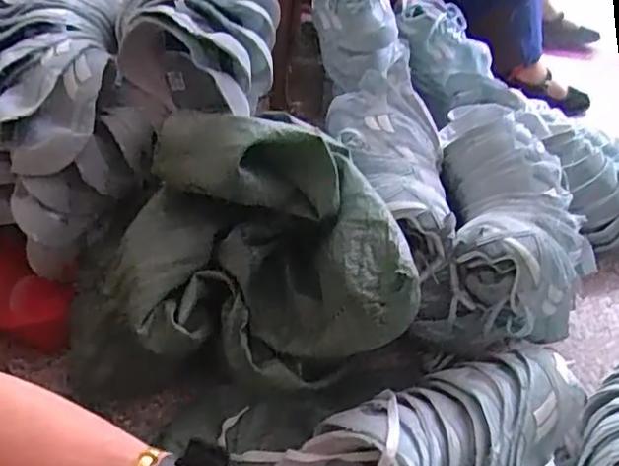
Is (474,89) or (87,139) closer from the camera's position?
(87,139)

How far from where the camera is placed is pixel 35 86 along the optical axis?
0.896m

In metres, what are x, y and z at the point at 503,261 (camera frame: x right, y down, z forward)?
(0.255, 0.037, 0.805)

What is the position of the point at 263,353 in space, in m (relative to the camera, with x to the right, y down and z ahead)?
(-0.063, 0.166, 0.840)

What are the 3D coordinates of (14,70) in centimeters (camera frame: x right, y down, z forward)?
(-45.0, -24.7, 93.3)

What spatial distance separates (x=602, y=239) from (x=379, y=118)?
0.511m

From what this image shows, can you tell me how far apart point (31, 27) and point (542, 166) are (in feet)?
2.792

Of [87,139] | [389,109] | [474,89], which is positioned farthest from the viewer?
[474,89]

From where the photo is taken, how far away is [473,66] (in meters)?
1.325

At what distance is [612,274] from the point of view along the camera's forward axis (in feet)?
3.962

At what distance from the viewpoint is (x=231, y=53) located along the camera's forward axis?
84.8 centimetres

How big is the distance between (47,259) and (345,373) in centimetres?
48.1

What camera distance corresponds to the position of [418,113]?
3.323ft

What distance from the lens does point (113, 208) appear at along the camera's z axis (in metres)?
0.959

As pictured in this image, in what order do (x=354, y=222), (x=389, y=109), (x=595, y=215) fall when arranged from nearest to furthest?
(x=354, y=222) < (x=389, y=109) < (x=595, y=215)

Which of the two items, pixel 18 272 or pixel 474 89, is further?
pixel 474 89

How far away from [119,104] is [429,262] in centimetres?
53.7

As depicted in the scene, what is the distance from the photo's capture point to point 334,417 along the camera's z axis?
0.794 meters

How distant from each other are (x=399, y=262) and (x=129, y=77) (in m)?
0.550

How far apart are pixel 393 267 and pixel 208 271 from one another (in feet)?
0.845

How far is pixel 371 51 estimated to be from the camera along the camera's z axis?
4.376ft

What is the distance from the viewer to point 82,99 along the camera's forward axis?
34.97 inches
